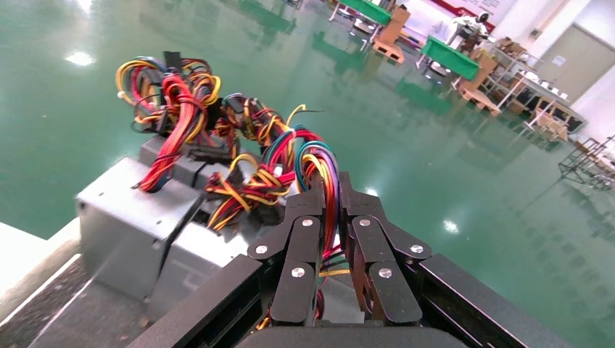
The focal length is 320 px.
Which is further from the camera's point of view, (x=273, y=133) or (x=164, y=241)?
(x=273, y=133)

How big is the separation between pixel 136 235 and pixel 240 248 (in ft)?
0.29

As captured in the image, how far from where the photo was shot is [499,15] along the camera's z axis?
5281 mm

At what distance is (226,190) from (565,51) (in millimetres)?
7060

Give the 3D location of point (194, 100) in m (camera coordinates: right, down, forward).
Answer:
(-0.108, -0.072, 0.294)

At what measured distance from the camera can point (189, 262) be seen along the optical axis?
0.28 m

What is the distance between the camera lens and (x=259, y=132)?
1.291 feet

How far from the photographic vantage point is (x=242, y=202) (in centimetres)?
30.4

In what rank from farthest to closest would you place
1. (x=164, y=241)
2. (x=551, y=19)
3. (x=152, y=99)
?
(x=551, y=19) → (x=152, y=99) → (x=164, y=241)

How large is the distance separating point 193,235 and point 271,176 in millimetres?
90

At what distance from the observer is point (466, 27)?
14.349ft

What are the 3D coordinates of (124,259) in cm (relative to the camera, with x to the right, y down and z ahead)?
(-17.5, 7.8, 29.7)

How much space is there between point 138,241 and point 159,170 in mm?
64

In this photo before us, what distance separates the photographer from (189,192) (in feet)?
1.00

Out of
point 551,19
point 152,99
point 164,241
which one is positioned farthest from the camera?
point 551,19

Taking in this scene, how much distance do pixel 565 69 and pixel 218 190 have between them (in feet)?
23.46

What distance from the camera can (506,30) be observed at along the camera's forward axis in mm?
5387

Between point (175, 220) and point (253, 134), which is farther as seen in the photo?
point (253, 134)

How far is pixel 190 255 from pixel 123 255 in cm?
6.9

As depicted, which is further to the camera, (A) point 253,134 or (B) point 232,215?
(A) point 253,134

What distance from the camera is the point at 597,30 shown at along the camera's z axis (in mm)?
5088

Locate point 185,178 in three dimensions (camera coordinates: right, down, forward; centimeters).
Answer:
(-12.0, 0.1, 30.6)

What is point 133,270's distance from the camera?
0.999ft
